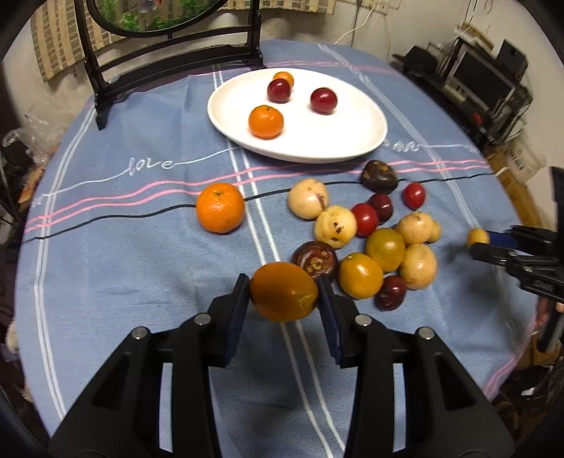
> If a laser dot intended for the dark wrinkled fruit located at <379, 173> fell on the loose orange located at <220, 208>, would the dot be off to the left or right of where it should be?
A: right B: left
B
> Of left or right, which half of the picture lacks the dark wrinkled fruit located at <379, 173>?
A: right B: left
B
> If a photographer sorted just the orange fruit located at <284, 291> and the dark wrinkled fruit located at <379, 173> into near and far layers, would the dark wrinkled fruit located at <379, 173> go in the background or the foreground?
A: the background B: the foreground
A
